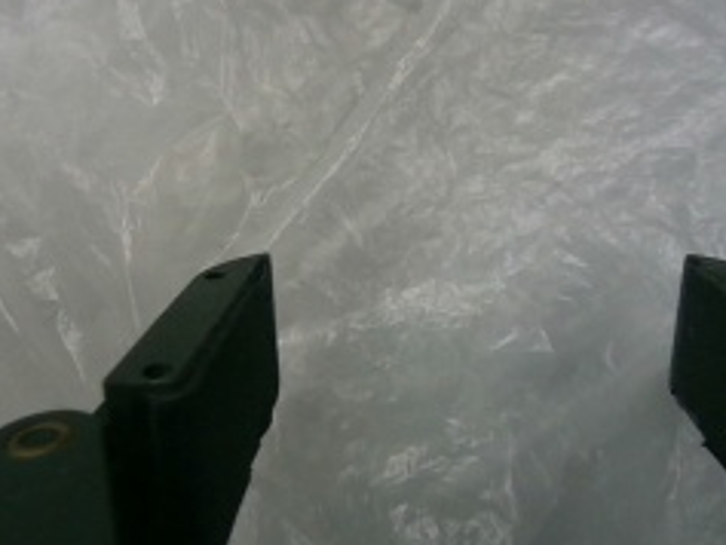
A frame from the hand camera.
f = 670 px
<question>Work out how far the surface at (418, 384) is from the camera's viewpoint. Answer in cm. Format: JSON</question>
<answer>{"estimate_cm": 12.0}</answer>
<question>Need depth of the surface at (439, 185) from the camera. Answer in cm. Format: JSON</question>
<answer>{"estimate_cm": 12.8}</answer>
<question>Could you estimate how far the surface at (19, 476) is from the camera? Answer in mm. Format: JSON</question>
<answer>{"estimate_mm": 64}</answer>
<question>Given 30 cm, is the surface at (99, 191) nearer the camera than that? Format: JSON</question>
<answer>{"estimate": true}</answer>
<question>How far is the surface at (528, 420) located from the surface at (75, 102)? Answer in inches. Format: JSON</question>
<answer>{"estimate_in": 4.4}</answer>
